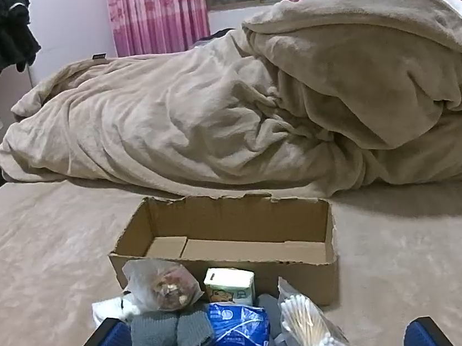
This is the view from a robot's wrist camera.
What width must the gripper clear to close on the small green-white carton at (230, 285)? 34 mm.
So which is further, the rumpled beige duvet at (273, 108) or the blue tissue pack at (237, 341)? The rumpled beige duvet.
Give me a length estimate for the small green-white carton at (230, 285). 52 mm.
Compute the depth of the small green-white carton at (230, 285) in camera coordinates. 328 mm.
